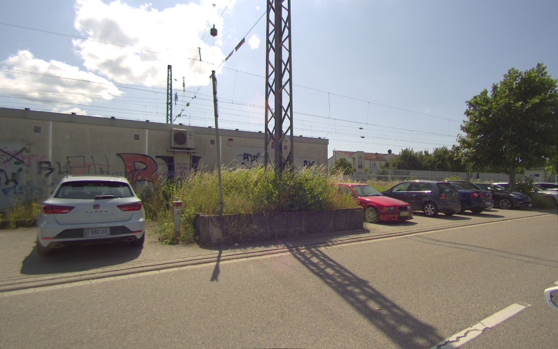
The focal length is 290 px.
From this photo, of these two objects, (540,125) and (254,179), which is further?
(540,125)

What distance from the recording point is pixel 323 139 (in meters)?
15.7

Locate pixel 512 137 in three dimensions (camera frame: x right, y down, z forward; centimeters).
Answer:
(1401, -227, 1730)

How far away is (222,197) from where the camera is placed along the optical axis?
23.3ft

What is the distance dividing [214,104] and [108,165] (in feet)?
21.8

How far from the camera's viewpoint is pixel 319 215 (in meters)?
7.58

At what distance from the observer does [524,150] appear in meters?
16.9

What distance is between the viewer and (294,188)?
288 inches

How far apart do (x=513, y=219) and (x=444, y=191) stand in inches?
101

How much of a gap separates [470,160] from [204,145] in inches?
754

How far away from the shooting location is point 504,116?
1779 cm

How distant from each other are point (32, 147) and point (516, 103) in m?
23.2

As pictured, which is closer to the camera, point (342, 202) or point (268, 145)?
point (342, 202)

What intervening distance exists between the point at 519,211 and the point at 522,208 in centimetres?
232

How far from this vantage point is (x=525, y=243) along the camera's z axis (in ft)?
22.5

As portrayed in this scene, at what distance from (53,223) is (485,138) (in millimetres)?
22111

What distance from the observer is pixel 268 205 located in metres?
7.10

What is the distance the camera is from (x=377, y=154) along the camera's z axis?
250 feet

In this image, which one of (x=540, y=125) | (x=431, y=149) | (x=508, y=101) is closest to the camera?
(x=540, y=125)

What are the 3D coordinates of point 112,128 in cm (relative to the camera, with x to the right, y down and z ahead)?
(-638, -176, 1082)

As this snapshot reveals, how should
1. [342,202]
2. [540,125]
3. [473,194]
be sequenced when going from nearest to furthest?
[342,202] → [473,194] → [540,125]

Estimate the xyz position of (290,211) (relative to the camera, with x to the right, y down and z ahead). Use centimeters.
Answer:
(22, 83, 706)

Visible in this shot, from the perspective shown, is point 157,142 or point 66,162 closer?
point 66,162
